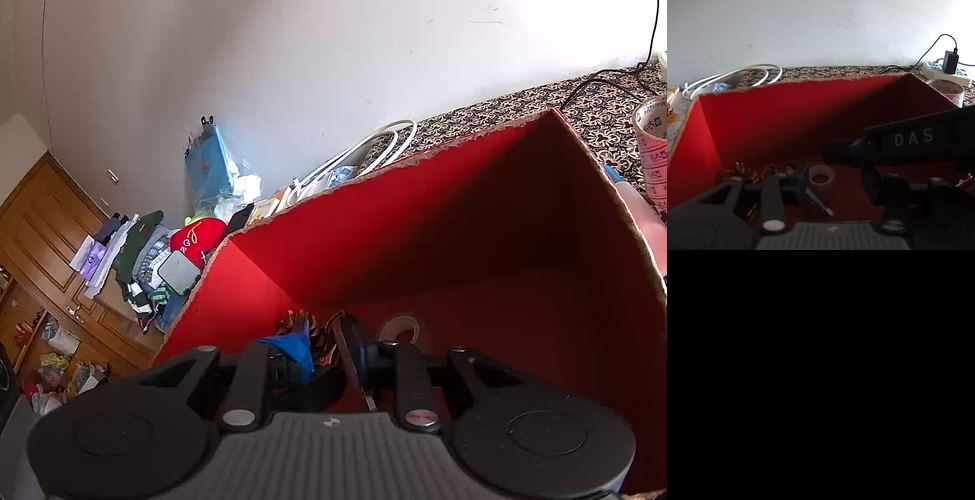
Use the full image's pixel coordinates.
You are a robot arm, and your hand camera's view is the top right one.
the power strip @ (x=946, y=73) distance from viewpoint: 52 centimetres
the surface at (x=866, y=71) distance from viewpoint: 59 centimetres
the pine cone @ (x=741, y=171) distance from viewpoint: 22 centimetres
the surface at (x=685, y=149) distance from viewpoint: 15 centimetres
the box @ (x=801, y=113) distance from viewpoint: 25 centimetres
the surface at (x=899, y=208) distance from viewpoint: 7 centimetres
